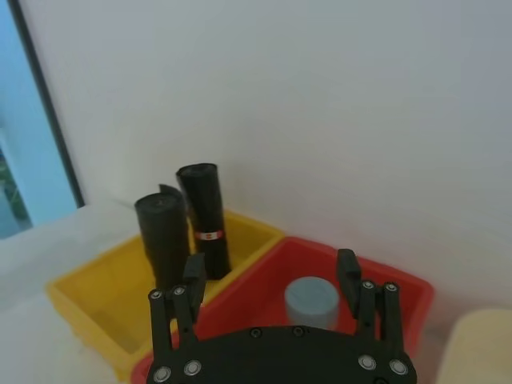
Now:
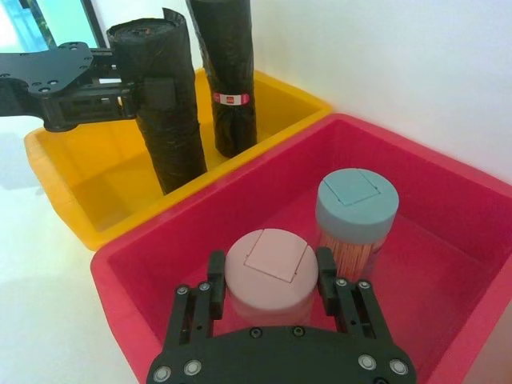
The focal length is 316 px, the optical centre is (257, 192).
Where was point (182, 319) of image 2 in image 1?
on the gripper
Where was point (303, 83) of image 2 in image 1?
[260, 217]
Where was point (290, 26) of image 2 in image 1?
[246, 181]
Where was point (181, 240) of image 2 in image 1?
hidden
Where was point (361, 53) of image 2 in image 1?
[297, 197]
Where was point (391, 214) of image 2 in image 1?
[335, 305]
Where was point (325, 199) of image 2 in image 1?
[291, 302]
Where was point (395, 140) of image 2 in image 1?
[330, 252]
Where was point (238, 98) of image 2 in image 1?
[215, 234]
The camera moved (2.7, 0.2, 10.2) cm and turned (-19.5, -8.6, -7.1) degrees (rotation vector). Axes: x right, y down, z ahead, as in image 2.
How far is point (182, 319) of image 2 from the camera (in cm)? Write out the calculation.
In image 1: it moves with the camera, so can't triangulate
Estimated depth ≈ 12.4 cm
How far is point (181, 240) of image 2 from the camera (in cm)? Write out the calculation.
In image 1: hidden, so can't triangulate
Estimated depth ≈ 22.0 cm
